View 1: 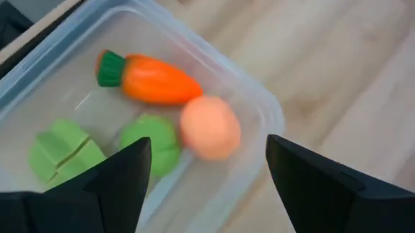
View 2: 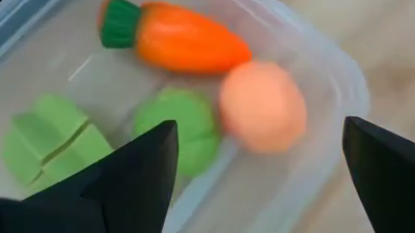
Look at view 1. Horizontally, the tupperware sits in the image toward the left.
